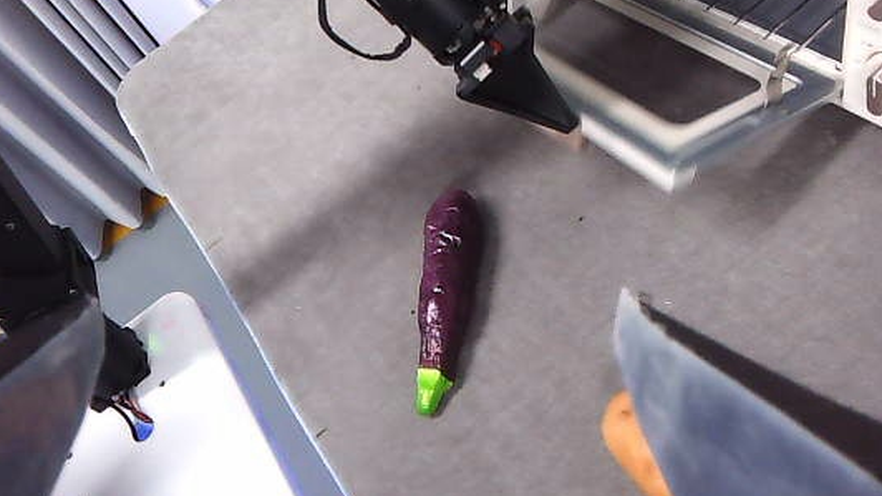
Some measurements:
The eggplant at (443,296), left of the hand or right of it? right
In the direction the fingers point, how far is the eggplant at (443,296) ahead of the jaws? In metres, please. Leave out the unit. 0.355
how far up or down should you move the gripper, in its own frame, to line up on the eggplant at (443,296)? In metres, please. down: 0.201
